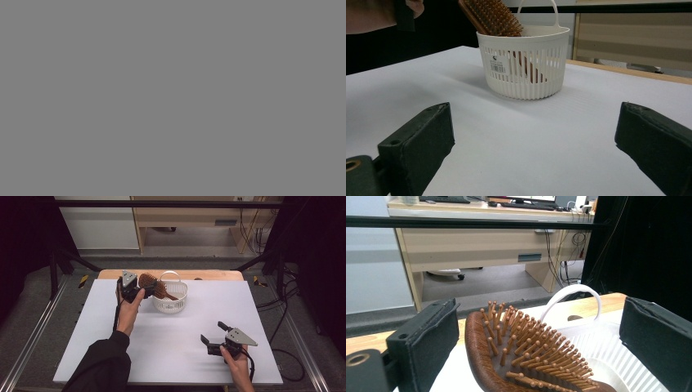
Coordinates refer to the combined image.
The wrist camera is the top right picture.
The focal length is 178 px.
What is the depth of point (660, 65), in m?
1.166
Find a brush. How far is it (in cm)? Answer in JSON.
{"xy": [491, 15], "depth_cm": 30.4}
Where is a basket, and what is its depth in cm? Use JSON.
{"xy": [525, 69], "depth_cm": 26.3}
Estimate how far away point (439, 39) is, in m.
1.264
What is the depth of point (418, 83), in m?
0.377
